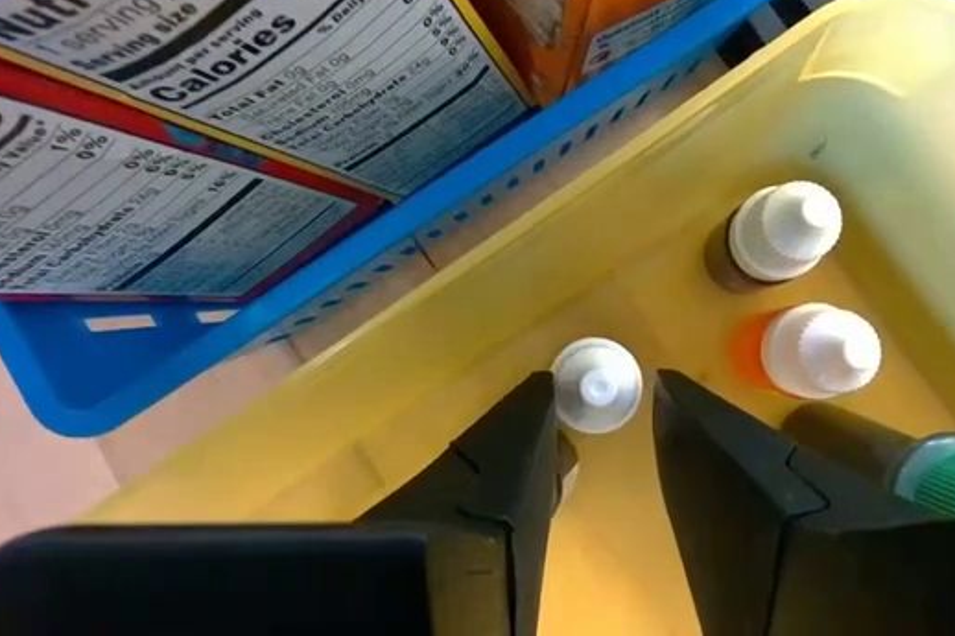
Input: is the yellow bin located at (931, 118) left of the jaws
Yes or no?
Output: No
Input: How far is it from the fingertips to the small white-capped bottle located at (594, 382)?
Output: 0.008 m
